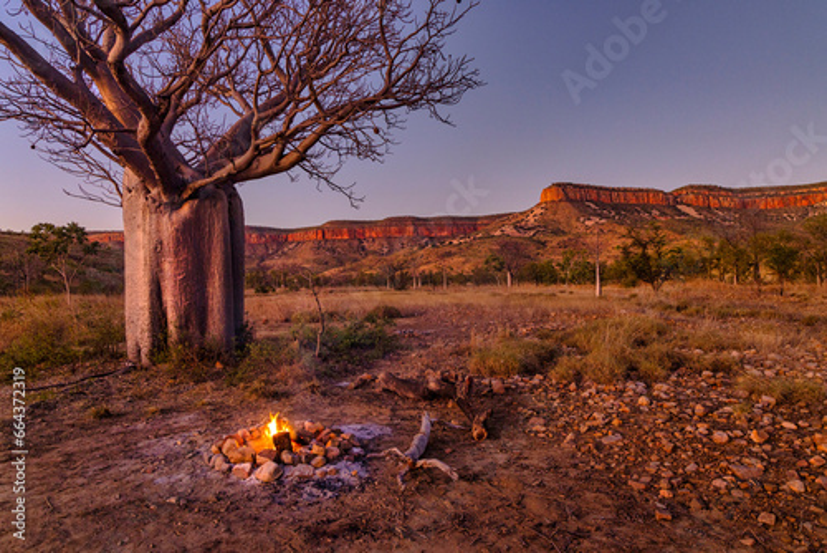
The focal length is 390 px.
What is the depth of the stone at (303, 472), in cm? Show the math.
Edge pixels: (288, 471), (314, 472)
True size ≈ 18.5 cm
Apparent size = sqrt((314 - 288)^2 + (472 - 471)^2) = 26 px
Depth = focal length * true size / apparent size = 390 * 18.5 / 26 = 277.5 cm
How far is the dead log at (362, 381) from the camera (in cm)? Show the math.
Edge pixels: (347, 388), (373, 375)
True size ≈ 40.8 cm
Apparent size = sqrt((373 - 347)^2 + (388 - 375)^2) = 29 px
Depth = focal length * true size / apparent size = 390 * 40.8 / 29 = 548.7 cm
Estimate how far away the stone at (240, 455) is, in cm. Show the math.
Edge pixels: (226, 454), (255, 452)
True size ≈ 22.6 cm
Apparent size = sqrt((255 - 226)^2 + (454 - 452)^2) = 29 px
Depth = focal length * true size / apparent size = 390 * 22.6 / 29 = 303.9 cm
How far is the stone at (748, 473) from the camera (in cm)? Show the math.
Edge pixels: (729, 468), (763, 472)
True size ≈ 23.6 cm
Apparent size = sqrt((763 - 729)^2 + (472 - 468)^2) = 34 px
Depth = focal length * true size / apparent size = 390 * 23.6 / 34 = 270.7 cm
